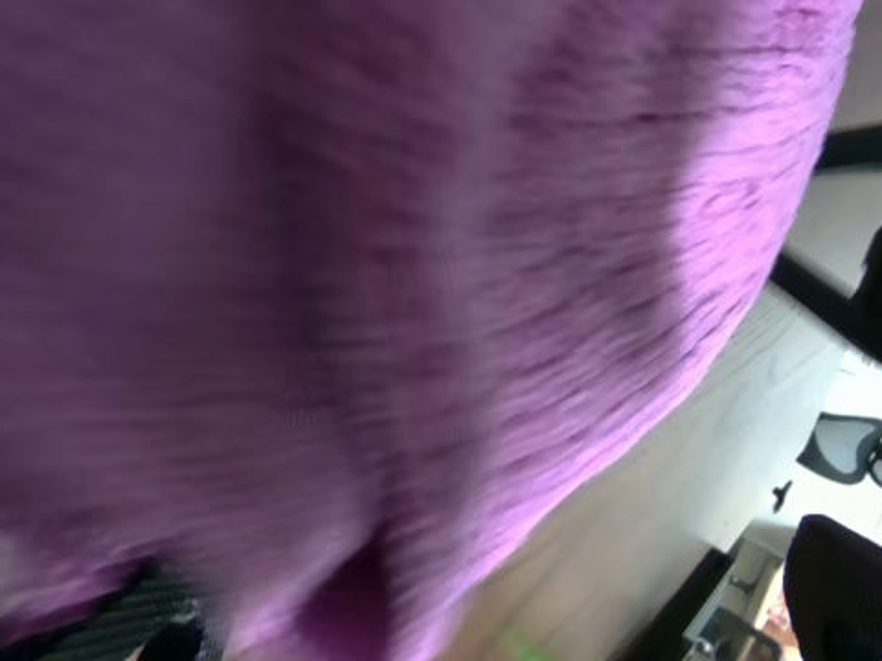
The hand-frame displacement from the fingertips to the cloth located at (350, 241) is 2 centimetres left, 4 centimetres up and 2 centimetres forward.
